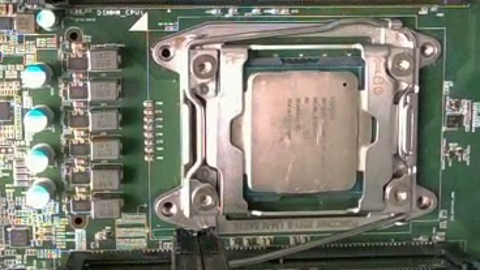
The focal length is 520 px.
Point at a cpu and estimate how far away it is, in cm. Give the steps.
Position in the image: (301, 131)
Edges: (300, 71), (300, 193)
Span in pixels = 193 - 71 = 122 px
True span ~ 4.3 cm
Distance from the camera = focal length * true span / span in pixels = 520 * 4.3 / 122 = 18.3 cm
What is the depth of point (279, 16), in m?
0.184
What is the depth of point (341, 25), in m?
0.184
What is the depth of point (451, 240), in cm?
19.4
